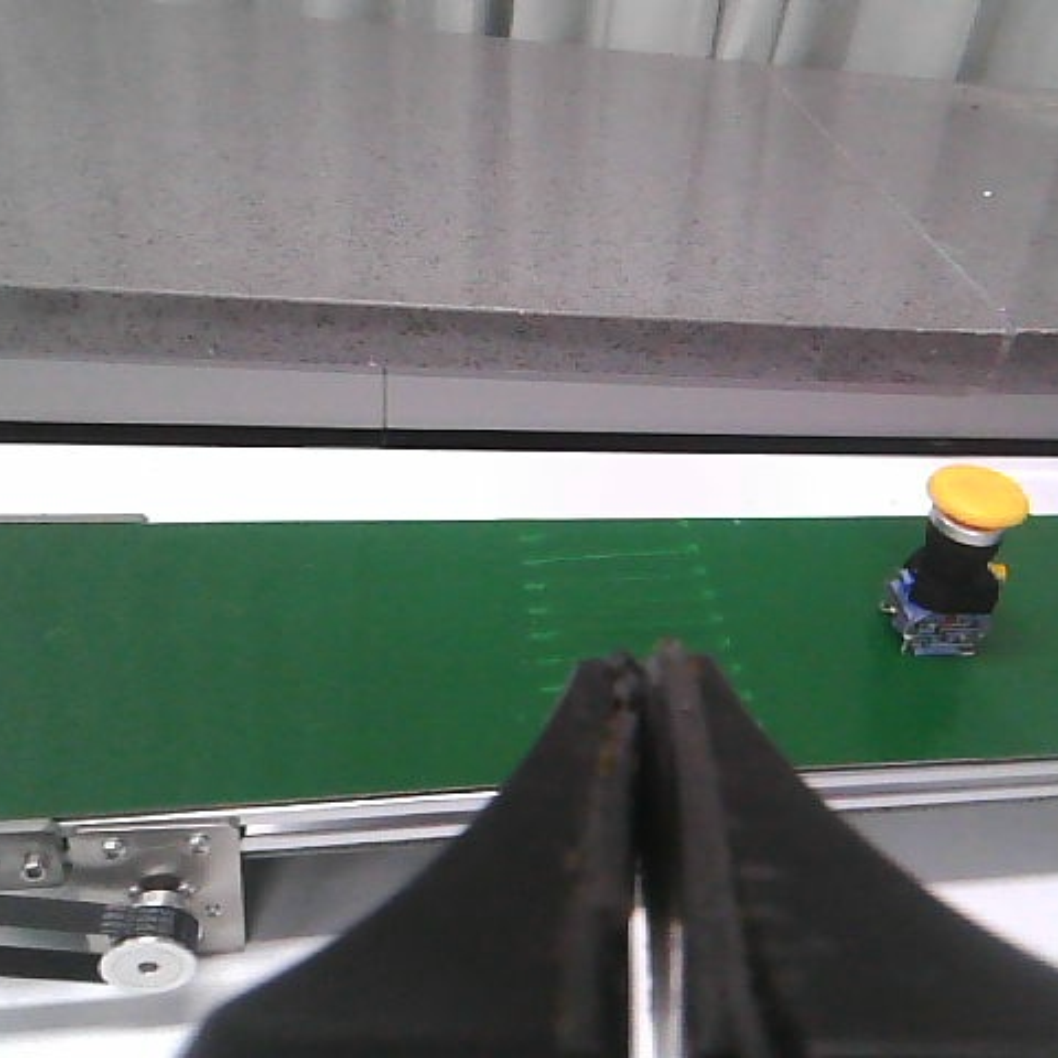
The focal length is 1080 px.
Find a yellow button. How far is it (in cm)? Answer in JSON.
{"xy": [979, 497], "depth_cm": 40.9}
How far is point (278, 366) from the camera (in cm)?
60.4
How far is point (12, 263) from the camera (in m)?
0.57
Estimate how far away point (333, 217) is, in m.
0.68
